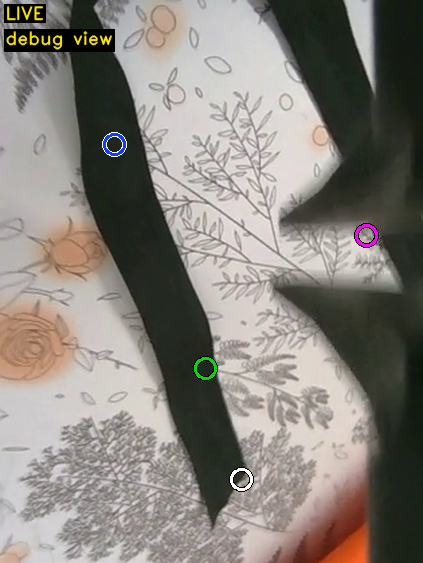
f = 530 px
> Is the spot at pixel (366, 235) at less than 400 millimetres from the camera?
Yes.
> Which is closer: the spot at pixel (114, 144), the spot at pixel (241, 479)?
spot at pixel (114, 144)
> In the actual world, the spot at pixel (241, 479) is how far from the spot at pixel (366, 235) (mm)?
135
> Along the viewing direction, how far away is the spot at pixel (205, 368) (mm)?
229
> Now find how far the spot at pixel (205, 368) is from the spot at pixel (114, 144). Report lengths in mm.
103
